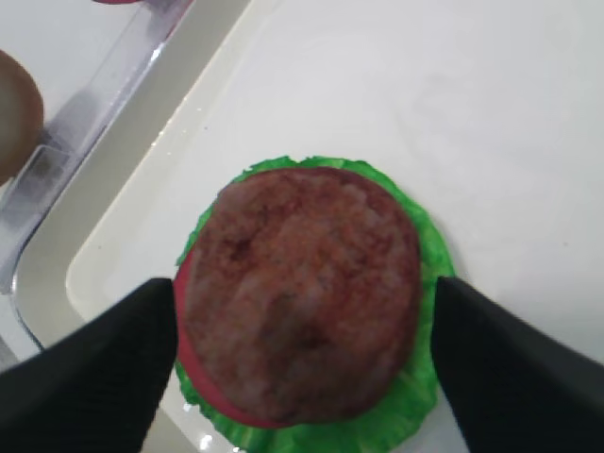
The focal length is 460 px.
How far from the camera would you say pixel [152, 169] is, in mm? 246 millimetres
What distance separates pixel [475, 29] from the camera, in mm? 200 millimetres
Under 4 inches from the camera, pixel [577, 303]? no
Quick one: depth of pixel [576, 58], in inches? 7.2 inches
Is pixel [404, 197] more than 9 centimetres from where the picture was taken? yes
